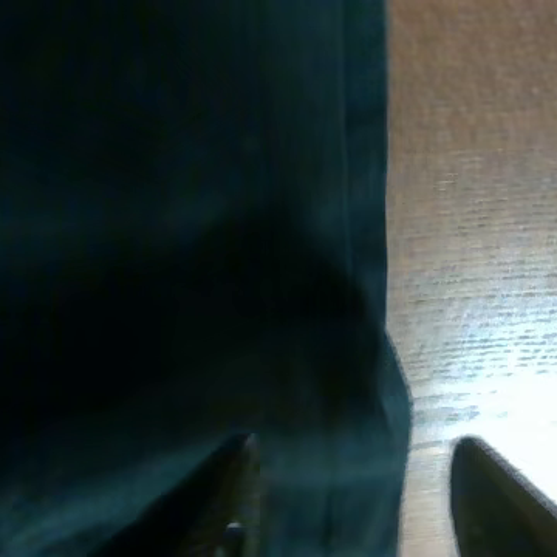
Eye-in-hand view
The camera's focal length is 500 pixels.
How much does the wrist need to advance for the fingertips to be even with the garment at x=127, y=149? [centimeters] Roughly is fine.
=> 7 centimeters
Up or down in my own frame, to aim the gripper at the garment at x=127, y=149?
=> up
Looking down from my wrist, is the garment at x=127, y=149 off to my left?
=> yes
